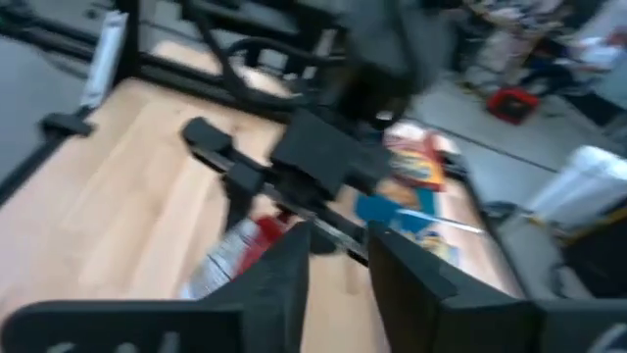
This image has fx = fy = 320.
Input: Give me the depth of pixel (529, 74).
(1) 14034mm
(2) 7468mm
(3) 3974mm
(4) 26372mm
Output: (3)
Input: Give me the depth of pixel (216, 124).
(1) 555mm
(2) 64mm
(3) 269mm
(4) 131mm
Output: (1)
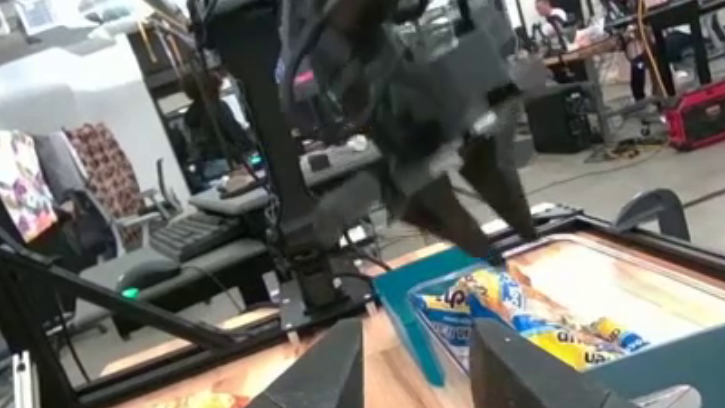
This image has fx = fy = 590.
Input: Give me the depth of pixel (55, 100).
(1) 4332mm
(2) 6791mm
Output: (1)
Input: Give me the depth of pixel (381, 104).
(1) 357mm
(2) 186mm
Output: (1)
